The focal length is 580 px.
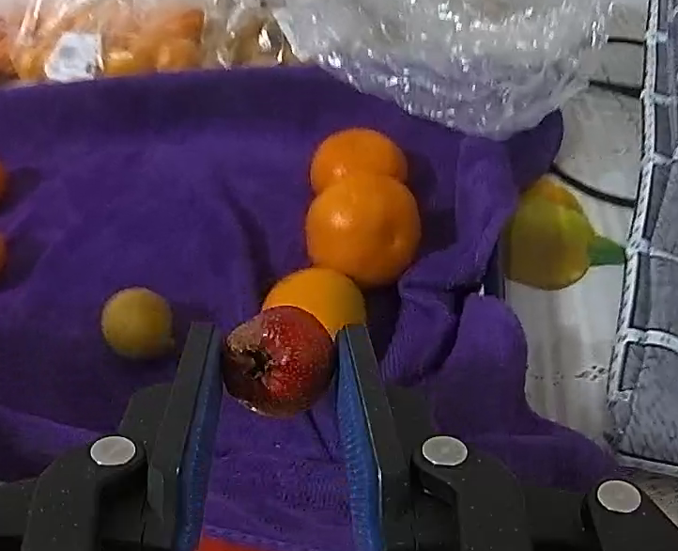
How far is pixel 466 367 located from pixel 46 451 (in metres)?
0.127

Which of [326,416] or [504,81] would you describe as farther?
[504,81]

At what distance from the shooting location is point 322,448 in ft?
0.566

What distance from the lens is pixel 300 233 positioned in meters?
0.240

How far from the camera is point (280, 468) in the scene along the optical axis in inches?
5.57

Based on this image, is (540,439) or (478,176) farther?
(478,176)

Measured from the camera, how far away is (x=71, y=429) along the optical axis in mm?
153

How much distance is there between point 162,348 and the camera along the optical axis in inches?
7.93

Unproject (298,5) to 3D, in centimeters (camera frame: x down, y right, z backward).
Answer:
(-14.6, -2.0, -29.0)

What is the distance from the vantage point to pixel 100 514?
0.066 meters

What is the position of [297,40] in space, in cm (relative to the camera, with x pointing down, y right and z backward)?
(-12.7, -2.1, -29.7)

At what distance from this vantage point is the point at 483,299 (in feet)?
0.577

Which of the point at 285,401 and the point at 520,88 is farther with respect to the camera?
the point at 520,88

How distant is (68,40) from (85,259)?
21.5cm

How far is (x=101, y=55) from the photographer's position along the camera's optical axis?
342 millimetres

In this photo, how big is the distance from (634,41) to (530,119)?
154 mm

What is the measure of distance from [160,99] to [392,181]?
15.9cm

